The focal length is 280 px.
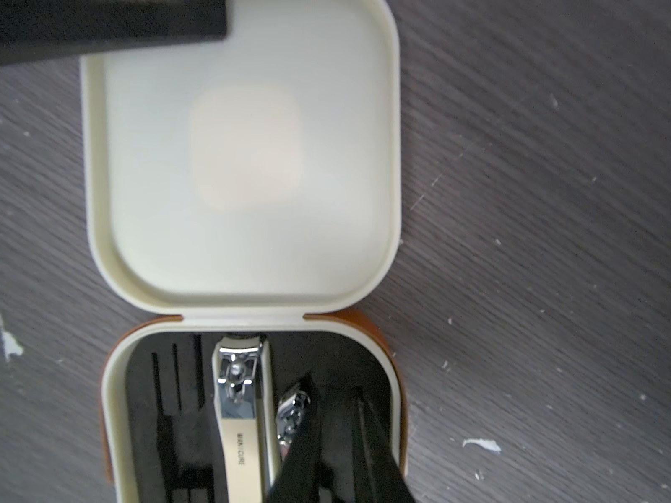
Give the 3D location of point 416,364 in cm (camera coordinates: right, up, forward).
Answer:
(3.3, -4.2, 11.1)

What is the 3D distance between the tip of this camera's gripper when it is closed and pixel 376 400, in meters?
0.012

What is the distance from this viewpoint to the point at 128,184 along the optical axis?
10.4cm

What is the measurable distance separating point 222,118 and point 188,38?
0.022 metres

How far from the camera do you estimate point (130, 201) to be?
0.342 feet

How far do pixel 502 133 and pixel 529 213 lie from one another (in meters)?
0.029

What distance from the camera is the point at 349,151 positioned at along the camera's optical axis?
0.326ft

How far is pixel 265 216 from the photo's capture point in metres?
0.100

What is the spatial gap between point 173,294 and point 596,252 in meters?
0.156

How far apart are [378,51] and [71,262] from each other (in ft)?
0.442

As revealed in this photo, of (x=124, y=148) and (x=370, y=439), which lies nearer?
(x=370, y=439)

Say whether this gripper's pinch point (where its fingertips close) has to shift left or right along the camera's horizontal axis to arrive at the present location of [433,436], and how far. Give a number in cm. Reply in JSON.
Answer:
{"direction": "right", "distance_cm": 3.5}

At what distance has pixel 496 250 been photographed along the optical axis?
0.336 ft

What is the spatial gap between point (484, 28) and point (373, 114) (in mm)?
45

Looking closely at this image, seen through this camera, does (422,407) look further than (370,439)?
Yes

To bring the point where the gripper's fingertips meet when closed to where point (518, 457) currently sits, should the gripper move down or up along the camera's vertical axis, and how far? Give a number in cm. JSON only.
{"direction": "down", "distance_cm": 2.9}

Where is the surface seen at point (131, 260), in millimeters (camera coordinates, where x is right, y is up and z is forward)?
(-74, -3, 106)

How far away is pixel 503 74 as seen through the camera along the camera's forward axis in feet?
0.310

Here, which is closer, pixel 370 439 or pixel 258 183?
pixel 370 439

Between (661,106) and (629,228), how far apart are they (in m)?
0.040

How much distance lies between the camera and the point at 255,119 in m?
0.098

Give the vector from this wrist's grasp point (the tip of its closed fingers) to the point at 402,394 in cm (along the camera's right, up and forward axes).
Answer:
(1.9, 0.3, 0.5)

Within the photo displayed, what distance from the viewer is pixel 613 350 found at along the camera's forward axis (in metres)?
0.104

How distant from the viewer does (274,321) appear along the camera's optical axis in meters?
0.098

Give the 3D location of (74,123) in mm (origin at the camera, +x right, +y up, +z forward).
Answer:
(-92, 42, 104)
